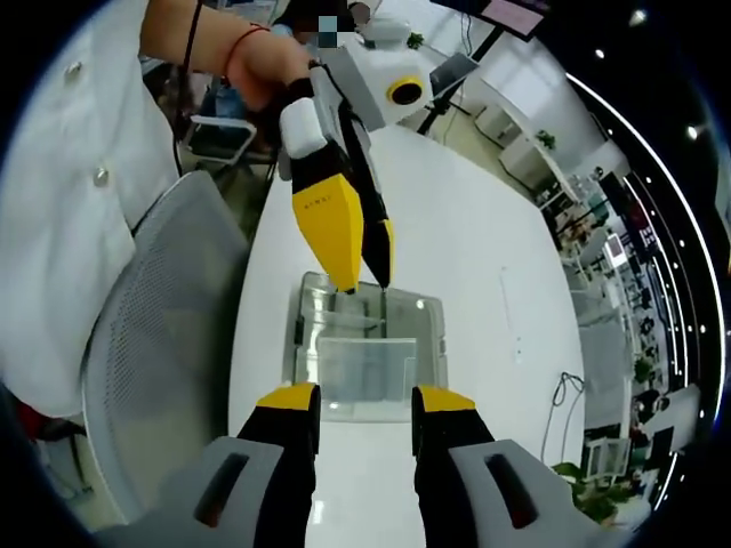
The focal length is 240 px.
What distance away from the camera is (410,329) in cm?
36.3

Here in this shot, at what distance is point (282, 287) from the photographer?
33.3cm

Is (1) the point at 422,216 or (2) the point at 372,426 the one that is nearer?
(2) the point at 372,426

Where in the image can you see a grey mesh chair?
[160,343]

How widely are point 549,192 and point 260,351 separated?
4619 mm

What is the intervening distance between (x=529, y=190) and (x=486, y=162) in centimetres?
127.0

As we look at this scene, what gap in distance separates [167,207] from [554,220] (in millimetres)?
4546

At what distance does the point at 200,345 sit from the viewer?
238 millimetres

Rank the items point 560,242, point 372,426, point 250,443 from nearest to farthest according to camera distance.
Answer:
point 250,443, point 372,426, point 560,242

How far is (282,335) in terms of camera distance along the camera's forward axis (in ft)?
1.009

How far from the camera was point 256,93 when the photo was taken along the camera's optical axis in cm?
12.9

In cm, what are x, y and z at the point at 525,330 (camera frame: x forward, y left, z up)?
(53.4, -42.7, -13.5)

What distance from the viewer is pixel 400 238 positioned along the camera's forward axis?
46.6 cm

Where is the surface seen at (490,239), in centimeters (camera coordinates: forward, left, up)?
(61.8, -35.4, 11.6)

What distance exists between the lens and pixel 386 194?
0.503 m

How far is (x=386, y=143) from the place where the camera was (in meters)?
0.604

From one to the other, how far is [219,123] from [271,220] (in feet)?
2.149

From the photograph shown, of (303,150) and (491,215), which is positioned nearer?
(303,150)
